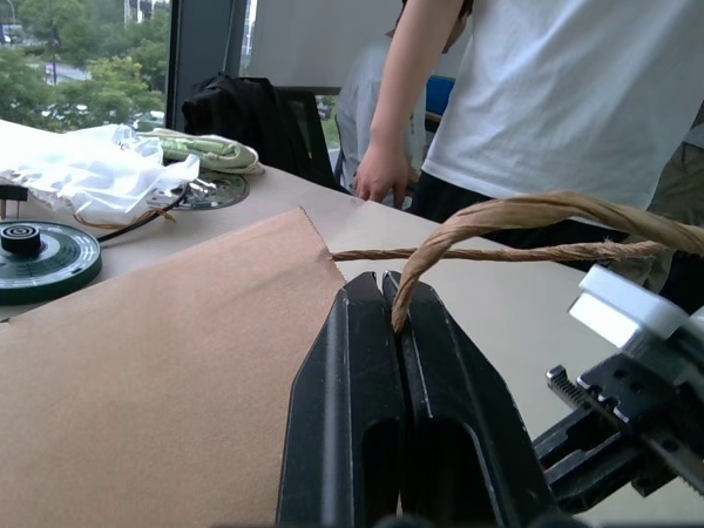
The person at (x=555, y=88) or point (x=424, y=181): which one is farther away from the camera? point (x=424, y=181)
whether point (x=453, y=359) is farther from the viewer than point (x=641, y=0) no
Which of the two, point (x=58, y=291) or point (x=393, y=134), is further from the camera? point (x=393, y=134)
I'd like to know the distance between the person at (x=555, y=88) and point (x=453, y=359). 76.1 centimetres
